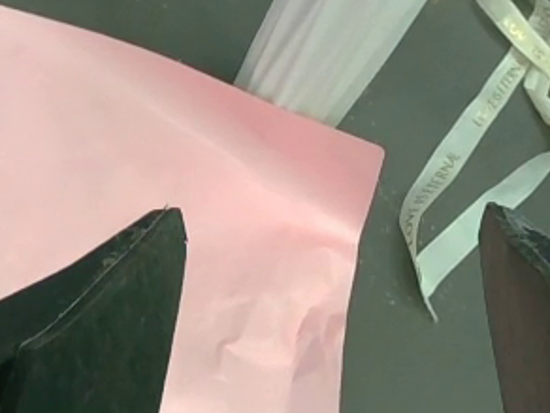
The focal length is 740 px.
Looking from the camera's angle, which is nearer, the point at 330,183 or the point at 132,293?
the point at 132,293

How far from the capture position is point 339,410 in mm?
483

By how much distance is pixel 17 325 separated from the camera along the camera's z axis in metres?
0.09

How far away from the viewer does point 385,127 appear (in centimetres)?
59.6

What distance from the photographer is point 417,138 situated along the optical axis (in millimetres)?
603

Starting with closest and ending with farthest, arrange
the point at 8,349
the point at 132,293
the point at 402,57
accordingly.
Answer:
the point at 8,349 < the point at 132,293 < the point at 402,57

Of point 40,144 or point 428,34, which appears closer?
point 40,144

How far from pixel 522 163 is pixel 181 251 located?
21.00 inches

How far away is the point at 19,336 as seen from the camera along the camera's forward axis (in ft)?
0.28

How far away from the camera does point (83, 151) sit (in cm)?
50.2

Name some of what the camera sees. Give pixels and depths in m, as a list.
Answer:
- beige ribbon (488, 110): 0.642 m

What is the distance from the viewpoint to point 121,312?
0.360 ft

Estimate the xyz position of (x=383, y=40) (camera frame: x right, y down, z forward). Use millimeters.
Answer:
(65, -99, 429)

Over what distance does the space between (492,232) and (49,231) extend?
0.38 meters

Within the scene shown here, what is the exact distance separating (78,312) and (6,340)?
0.01m

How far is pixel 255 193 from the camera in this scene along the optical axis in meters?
0.53

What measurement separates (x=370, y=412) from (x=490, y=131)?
277 mm

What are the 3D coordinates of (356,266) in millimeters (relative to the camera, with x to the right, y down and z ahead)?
(59, 42, 532)
